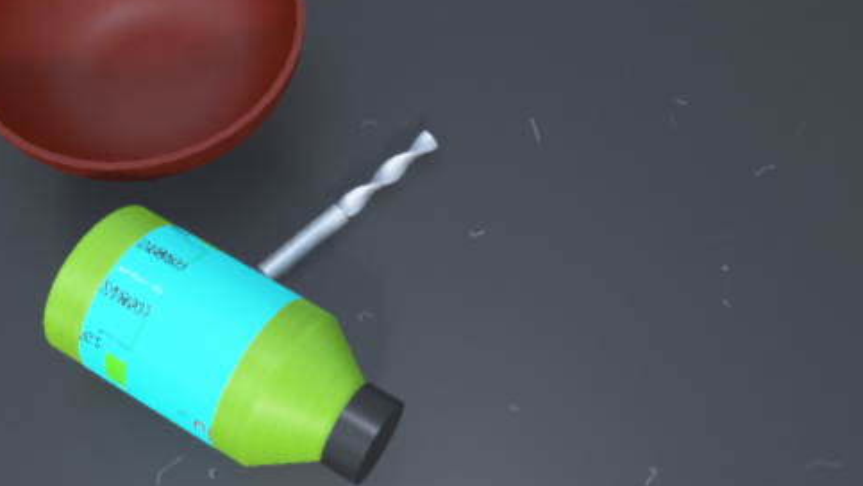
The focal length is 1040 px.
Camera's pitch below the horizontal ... 63°
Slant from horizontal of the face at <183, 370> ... 38°
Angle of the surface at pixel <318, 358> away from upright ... 51°
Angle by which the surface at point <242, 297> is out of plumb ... 65°
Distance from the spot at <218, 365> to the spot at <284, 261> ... 7.5 cm
